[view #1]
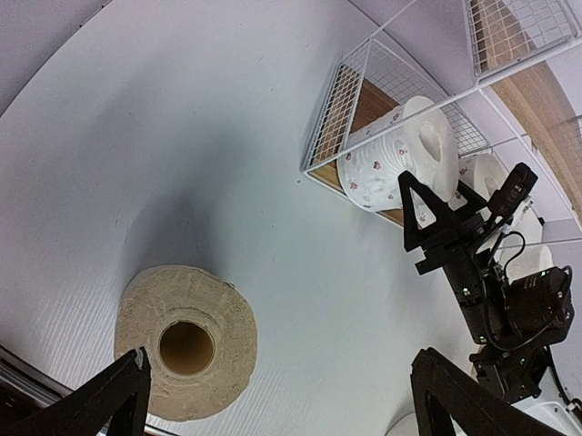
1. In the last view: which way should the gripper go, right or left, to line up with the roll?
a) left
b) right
a
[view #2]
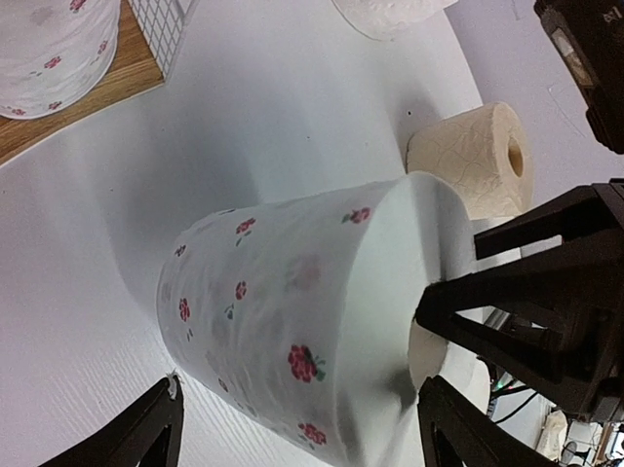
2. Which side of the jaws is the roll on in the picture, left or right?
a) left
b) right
b
